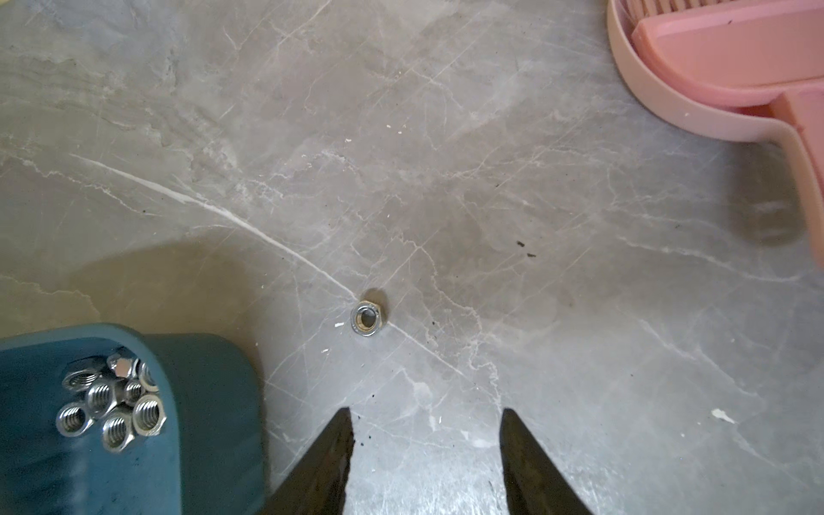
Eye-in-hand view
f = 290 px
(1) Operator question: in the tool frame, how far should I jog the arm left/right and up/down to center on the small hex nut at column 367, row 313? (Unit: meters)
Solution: It's 0.032 m left and 0.021 m down.
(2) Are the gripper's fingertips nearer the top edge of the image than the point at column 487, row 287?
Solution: No.
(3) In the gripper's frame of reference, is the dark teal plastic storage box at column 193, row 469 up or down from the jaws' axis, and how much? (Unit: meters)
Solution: It's 0.046 m down in the gripper's frame.
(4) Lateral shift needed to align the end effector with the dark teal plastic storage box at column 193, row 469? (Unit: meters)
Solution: Around 0.099 m left.
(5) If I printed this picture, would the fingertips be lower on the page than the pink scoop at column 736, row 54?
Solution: Yes.
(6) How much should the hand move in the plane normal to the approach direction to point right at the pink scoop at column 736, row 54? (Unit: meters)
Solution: You'd move 0.163 m right and 0.109 m up.
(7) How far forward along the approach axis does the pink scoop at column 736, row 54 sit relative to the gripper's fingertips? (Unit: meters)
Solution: 0.116 m along the approach axis.
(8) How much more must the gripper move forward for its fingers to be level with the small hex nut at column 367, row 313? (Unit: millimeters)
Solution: Around 84 mm forward.
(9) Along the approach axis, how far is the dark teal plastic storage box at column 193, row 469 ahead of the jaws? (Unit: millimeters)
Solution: I'd say 11 mm.
